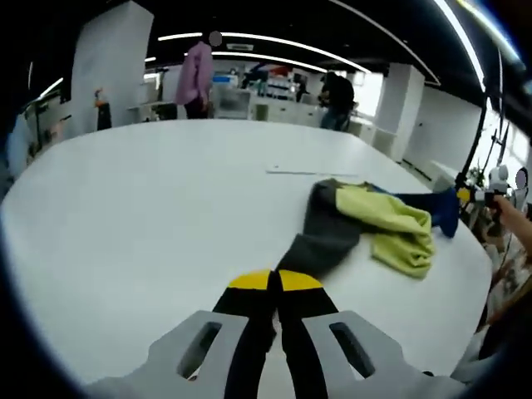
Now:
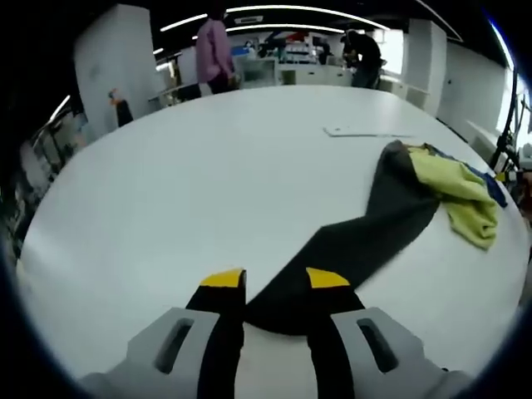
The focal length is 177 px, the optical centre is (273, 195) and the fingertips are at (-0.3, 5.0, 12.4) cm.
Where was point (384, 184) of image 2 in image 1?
[314, 216]
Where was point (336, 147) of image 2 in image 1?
[272, 183]
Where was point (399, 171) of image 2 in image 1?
[325, 205]
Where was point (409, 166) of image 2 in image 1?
[332, 200]
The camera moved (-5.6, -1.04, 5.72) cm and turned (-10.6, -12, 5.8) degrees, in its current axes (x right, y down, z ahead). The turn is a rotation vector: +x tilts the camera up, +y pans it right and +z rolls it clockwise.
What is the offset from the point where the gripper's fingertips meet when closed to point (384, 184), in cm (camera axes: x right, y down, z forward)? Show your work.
In image 1: (314, 216)
Lens distortion: too large to triangulate
Estimated depth ≈ 22.5 cm
Right of the camera ≈ 16.4 cm
Down from the camera ≈ -1.7 cm
From the fingertips = (right, down, depth) − fingertips = (16.4, -1.7, 22.5) − (-0.3, 5.0, 12.4) = (16.7, -6.7, 10.1) cm
Between the fingers? no
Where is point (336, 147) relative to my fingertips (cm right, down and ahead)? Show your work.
In image 1: (272, 183)
Lens distortion: too large to triangulate
Estimated depth ≈ 31.3 cm
Right of the camera ≈ 11.9 cm
Down from the camera ≈ -9.1 cm
From the fingertips = (right, down, depth) − fingertips = (11.9, -9.1, 31.3) − (-0.3, 5.0, 12.4) = (12.2, -14.1, 18.9) cm
Between the fingers? no
